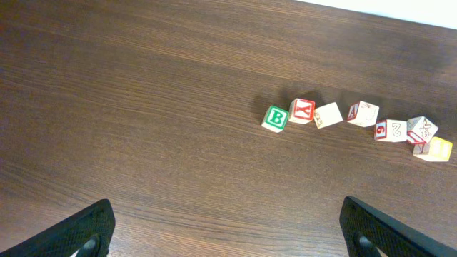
distance camera the pale block seen at [327, 115]
Around 35.1 cm
Which way should I jog the tool to line it up with the red-lettered cube seen at [300, 109], left or right?
Right
distance left right from fingers to the pale block seen at [327, 115]?
Right 14.9 cm
what depth is the red-lettered cube seen at [300, 109] at
Around 35.1 cm
